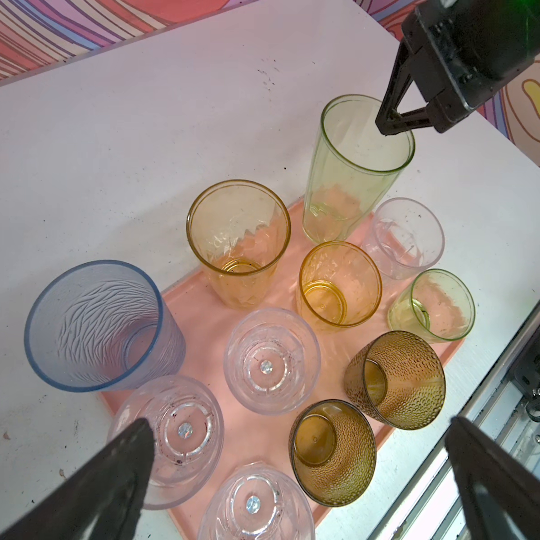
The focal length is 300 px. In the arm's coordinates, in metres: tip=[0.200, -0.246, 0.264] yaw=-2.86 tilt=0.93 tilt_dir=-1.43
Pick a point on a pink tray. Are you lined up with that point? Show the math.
Pink tray: pixel (256, 434)
Where the gripper would land if lowered straight down: (255, 425)
Gap right in the image ≈ 0.001 m
Gap up in the image ≈ -0.007 m
Image right, in the arm's axes = (cos(yaw), sin(yaw)) = (cos(-2.86), sin(-2.86)) = (-0.961, -0.278)
Image up, in the arm's axes = (-sin(yaw), cos(yaw)) = (0.278, -0.961)
Move = gap right × image right + gap up × image up = 0.001 × (-0.961, -0.278) + (-0.007) × (0.278, -0.961) = (-0.003, 0.006) m
Target = tip + move = (0.200, -0.246) + (-0.003, 0.006) = (0.197, -0.240) m
Length of the move = √((-0.003)² + 0.006²) = 0.007 m
Lined up (within 0.02 m)? 0.007 < 0.02, so yes
